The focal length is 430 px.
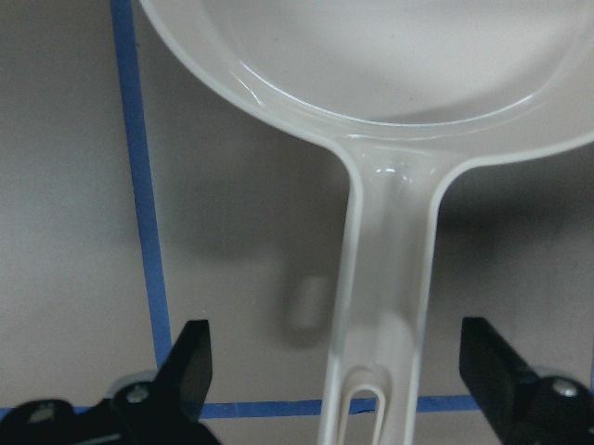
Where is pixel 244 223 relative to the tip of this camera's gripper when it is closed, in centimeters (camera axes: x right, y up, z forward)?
(-4.2, 3.7, 6.2)

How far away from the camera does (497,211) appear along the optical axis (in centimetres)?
21.9

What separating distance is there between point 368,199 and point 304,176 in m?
0.072

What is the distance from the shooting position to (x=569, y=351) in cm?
23.4

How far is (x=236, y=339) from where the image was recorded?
0.235 meters

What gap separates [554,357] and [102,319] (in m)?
0.245

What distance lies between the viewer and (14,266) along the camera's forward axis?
228 millimetres

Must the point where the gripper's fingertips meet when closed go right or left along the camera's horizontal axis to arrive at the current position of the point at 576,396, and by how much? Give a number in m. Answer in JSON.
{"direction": "right", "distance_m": 0.048}

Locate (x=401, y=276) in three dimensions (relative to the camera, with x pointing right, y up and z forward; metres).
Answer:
(0.034, -0.019, 0.151)

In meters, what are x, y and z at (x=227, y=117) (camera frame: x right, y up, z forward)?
(-0.037, 0.050, 0.210)

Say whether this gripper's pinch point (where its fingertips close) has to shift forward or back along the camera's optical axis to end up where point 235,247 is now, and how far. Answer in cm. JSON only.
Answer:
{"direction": "forward", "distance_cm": 6.5}

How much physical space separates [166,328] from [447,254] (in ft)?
0.505

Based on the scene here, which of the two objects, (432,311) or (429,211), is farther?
(432,311)

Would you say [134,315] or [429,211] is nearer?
[429,211]

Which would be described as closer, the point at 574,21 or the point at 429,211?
the point at 429,211

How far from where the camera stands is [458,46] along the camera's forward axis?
199 mm

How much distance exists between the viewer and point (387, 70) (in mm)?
201

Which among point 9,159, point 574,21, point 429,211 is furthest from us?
point 9,159

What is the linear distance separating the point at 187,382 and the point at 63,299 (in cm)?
15.1

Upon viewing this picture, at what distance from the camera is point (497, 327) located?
23.2 cm

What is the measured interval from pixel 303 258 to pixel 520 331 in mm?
123

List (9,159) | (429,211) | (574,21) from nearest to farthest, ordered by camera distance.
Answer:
1. (429,211)
2. (574,21)
3. (9,159)

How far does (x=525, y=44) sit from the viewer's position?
0.198m

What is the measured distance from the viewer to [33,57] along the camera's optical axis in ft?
0.675

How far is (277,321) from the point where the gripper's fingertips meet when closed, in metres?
0.079

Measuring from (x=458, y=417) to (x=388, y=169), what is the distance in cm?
16.8

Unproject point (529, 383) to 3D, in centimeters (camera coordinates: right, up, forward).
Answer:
(5.6, -4.0, 10.7)
